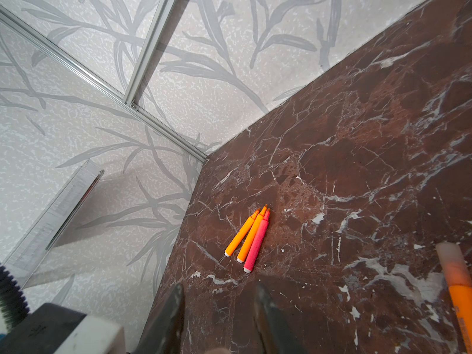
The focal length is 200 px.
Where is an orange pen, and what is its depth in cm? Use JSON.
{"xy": [246, 227], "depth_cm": 43.1}
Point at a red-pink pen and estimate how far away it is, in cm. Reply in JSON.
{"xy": [254, 251], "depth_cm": 37.9}
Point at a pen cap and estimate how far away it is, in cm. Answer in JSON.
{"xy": [448, 251], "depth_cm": 18.3}
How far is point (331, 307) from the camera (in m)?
0.245
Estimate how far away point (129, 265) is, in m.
0.689
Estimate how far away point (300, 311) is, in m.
0.272
